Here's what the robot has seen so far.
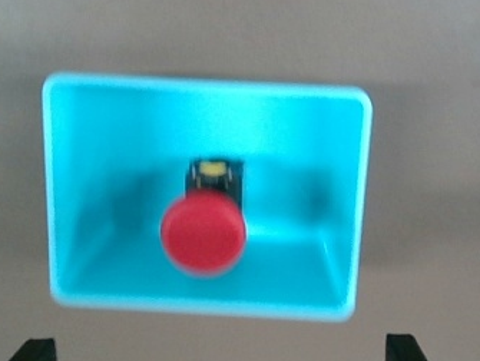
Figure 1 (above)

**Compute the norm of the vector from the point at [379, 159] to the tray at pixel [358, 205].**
73 millimetres

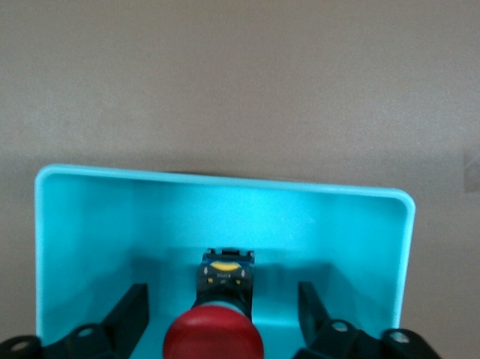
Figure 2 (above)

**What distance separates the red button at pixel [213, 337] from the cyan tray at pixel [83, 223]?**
79 millimetres

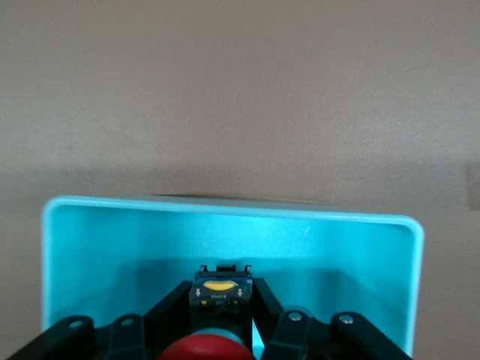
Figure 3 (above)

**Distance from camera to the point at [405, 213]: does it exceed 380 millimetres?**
no

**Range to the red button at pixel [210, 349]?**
98 millimetres

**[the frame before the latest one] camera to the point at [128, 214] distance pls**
175 millimetres

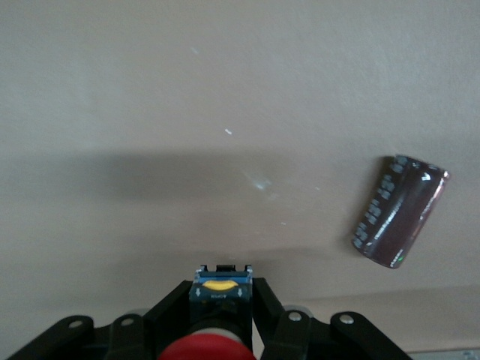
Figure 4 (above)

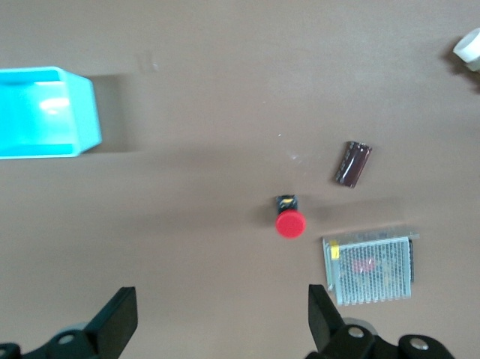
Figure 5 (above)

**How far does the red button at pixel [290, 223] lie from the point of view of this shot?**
370 millimetres

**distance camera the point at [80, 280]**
502 millimetres

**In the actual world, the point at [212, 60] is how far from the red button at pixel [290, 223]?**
244 millimetres

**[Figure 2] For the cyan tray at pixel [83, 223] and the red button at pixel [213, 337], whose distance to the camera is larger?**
the cyan tray

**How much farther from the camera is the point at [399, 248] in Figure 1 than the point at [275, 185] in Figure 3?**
152 millimetres

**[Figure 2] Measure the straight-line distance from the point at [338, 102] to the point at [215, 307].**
133 millimetres

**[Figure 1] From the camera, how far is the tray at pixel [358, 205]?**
251 millimetres

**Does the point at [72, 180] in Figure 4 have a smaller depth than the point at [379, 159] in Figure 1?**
yes

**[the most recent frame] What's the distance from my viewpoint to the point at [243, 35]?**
385 millimetres

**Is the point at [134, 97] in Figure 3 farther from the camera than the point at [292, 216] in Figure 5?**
no

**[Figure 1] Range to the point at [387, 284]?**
337 millimetres

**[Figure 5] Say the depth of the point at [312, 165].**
425 millimetres

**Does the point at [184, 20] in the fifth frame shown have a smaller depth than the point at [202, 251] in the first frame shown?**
no

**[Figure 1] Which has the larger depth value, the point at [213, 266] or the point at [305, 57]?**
the point at [305, 57]

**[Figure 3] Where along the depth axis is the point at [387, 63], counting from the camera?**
171 millimetres

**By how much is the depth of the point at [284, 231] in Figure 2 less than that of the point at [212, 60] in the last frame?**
215 millimetres

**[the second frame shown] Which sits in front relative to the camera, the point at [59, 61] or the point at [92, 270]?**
the point at [92, 270]

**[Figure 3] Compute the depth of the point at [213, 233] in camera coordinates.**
181 millimetres

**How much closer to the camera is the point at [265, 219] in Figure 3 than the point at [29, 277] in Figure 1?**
168 millimetres

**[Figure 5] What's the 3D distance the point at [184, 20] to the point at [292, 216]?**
296 millimetres

